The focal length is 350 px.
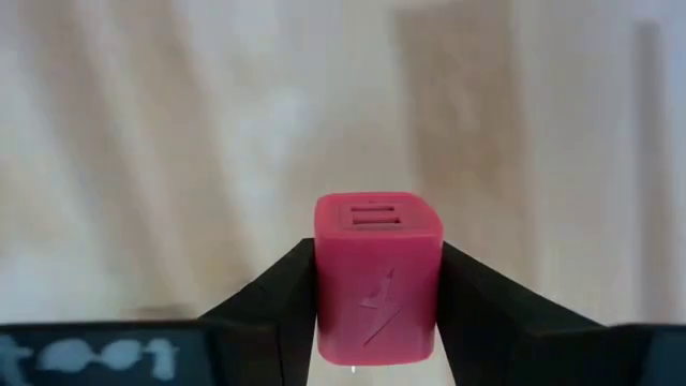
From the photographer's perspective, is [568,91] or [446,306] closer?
[446,306]

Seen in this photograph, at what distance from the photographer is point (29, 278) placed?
19.1 centimetres

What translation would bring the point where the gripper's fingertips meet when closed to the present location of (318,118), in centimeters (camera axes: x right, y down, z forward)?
(-2.2, -5.3, 4.2)

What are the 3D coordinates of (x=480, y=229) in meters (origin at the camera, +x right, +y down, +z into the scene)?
(0.061, 0.015, 0.156)

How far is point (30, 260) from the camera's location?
188 millimetres

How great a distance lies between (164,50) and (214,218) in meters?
0.078

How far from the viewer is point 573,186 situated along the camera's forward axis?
0.147m

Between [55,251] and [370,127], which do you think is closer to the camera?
[370,127]

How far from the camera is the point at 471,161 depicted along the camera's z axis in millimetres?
149

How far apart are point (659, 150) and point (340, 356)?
15.1 cm

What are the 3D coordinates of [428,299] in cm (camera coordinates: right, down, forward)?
(2.1, 2.6, 8.6)

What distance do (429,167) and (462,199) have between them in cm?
2.1

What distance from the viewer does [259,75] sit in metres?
0.149

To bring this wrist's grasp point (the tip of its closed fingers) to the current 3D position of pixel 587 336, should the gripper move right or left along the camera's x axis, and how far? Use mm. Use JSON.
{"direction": "right", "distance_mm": 22}

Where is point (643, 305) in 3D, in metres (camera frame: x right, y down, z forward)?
(0.136, 0.049, 0.157)

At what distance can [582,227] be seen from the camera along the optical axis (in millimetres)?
151

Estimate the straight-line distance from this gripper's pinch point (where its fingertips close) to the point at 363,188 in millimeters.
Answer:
53

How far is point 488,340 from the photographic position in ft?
0.230

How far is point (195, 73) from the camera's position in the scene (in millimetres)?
152

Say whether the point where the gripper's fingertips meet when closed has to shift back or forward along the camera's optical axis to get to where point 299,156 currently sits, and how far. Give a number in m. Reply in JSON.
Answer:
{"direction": "forward", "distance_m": 0.047}

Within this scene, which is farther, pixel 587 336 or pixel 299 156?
pixel 299 156

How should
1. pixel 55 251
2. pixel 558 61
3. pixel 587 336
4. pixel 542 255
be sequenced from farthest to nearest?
1. pixel 55 251
2. pixel 542 255
3. pixel 558 61
4. pixel 587 336

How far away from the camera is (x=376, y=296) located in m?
0.085

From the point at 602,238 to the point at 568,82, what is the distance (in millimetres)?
70

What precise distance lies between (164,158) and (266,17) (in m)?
0.080

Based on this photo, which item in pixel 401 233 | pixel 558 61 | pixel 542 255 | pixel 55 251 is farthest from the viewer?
pixel 55 251

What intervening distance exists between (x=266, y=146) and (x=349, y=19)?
0.064m
